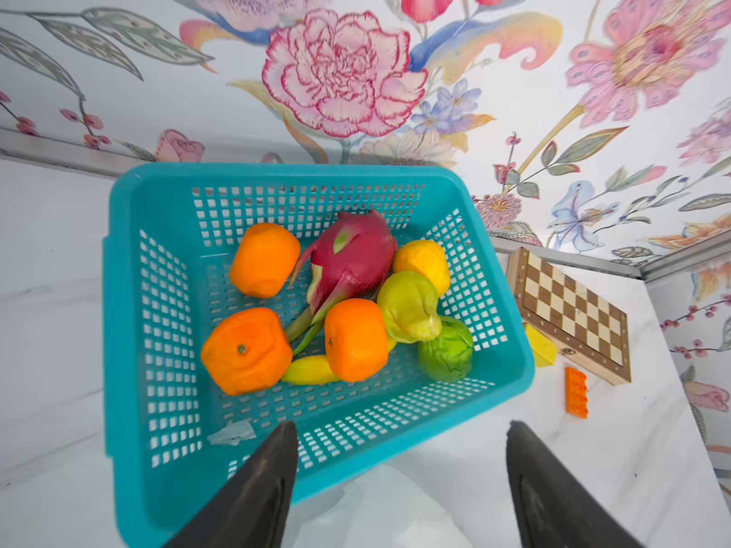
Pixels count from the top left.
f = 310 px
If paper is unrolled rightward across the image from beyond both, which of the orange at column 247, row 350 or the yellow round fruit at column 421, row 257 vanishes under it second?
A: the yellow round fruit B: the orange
A
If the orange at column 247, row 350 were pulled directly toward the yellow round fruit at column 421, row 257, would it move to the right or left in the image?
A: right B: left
A
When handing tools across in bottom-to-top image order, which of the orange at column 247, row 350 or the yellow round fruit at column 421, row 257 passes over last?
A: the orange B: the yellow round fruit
B
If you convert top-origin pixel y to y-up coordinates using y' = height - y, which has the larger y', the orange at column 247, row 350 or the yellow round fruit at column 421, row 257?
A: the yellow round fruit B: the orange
A
